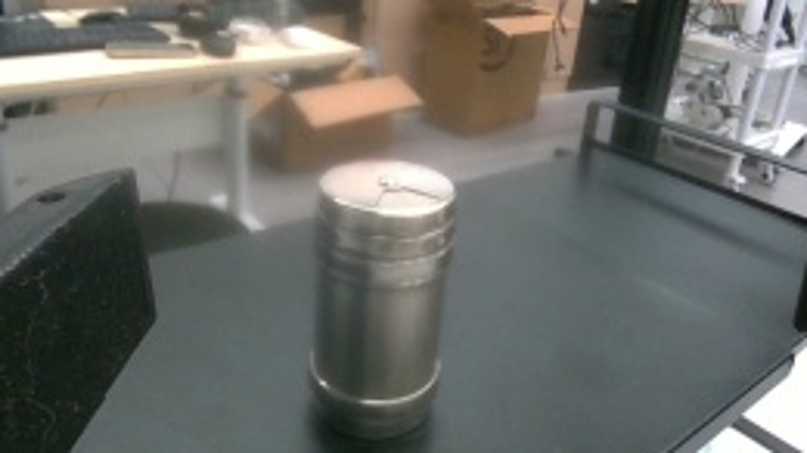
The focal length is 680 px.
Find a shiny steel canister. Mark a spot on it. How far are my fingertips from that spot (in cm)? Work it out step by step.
Where the fingertips would meet: at (462, 216), depth ≈ 11.4 cm
Shiny steel canister: at (386, 197), depth ≈ 18.8 cm
Forward = object depth − fingertip depth = 18.8 − 11.4 = 7.4 cm
Right of the fingertips ≈ -1.5 cm
Down from the fingertips ≈ -0.1 cm
Total distance = √(forward² + right² + down²) = √(7.4² + (-1.5)² + (-0.1)²) = 7.6 cm
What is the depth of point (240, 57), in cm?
133.8
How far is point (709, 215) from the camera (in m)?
0.394
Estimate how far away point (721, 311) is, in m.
0.296
